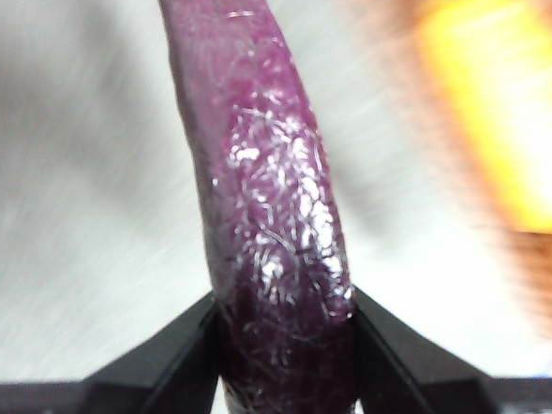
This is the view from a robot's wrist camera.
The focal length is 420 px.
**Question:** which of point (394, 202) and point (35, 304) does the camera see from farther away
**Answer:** point (394, 202)

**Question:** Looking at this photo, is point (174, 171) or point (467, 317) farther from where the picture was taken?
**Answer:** point (467, 317)

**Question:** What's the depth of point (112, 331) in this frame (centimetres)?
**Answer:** 27.2 centimetres

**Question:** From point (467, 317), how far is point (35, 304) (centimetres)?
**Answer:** 32.9 centimetres

